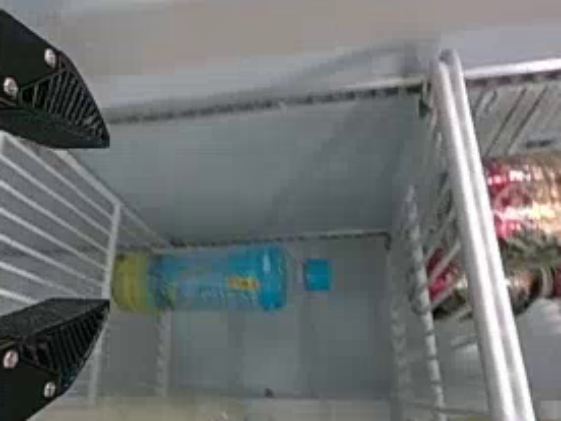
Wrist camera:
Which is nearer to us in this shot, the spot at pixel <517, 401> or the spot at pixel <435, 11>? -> The spot at pixel <517, 401>.
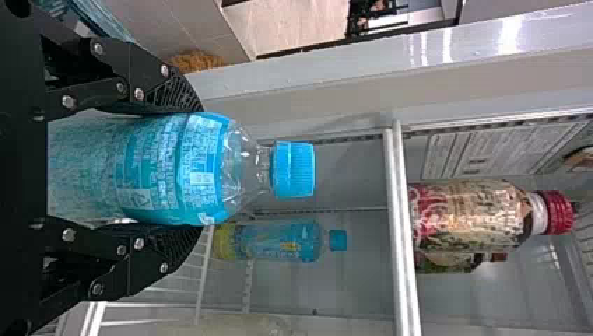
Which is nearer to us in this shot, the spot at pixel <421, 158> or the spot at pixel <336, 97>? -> The spot at pixel <336, 97>.
